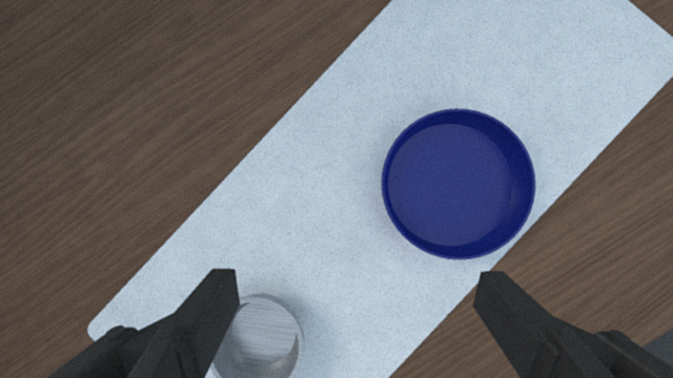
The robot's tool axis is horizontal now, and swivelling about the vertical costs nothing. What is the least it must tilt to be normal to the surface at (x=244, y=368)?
29 degrees
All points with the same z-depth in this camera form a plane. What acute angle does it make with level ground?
3 degrees
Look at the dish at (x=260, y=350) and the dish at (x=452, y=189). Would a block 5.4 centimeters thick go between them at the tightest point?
Yes
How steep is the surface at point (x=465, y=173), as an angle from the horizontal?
0 degrees
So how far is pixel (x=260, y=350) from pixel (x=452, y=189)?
22.3 centimeters
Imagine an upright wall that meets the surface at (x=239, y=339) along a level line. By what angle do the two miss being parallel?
89 degrees
